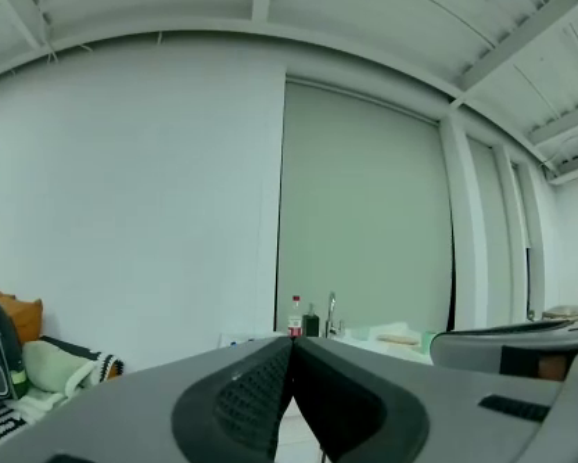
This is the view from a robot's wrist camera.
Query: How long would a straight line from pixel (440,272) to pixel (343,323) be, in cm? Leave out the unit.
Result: 128.8
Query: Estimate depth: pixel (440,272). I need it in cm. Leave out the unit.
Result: 163.9
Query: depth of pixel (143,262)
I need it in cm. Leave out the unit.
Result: 95.1
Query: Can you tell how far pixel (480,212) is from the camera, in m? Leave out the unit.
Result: 1.616
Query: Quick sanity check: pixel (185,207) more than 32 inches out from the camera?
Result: Yes
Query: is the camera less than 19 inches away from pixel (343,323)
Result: No
